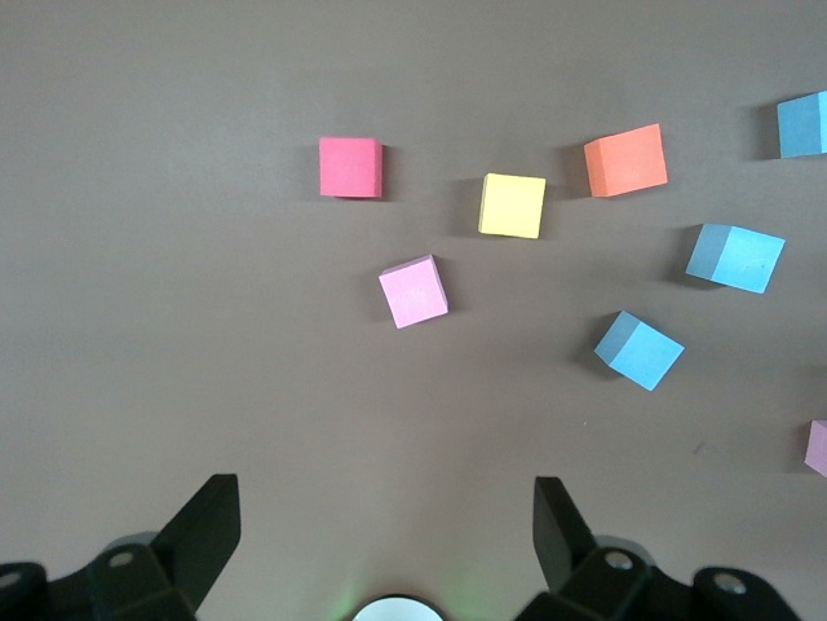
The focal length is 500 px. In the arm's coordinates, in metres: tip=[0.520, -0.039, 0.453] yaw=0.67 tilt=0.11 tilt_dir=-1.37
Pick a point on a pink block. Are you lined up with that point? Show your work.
Pink block: pixel (411, 285)
Spot straight below the gripper: (426, 306)
Gap right in the image ≈ -0.015 m
Gap up in the image ≈ 0.023 m
Image right, in the arm's axes = (cos(yaw), sin(yaw)) = (cos(0.67), sin(0.67)) = (0.784, 0.621)
Image up, in the arm's axes = (-sin(yaw), cos(yaw)) = (-0.621, 0.784)
Move = gap right × image right + gap up × image up = -0.015 × (0.784, 0.621) + 0.023 × (-0.621, 0.784) = (-0.026, 0.009) m
Goal = tip + move = (0.520, -0.039) + (-0.026, 0.009) = (0.494, -0.030) m
Distance to move = √((-0.026)² + 0.009²) = 0.028 m
Lined up (within 0.02 m)? 0.028 ≥ 0.02, so no
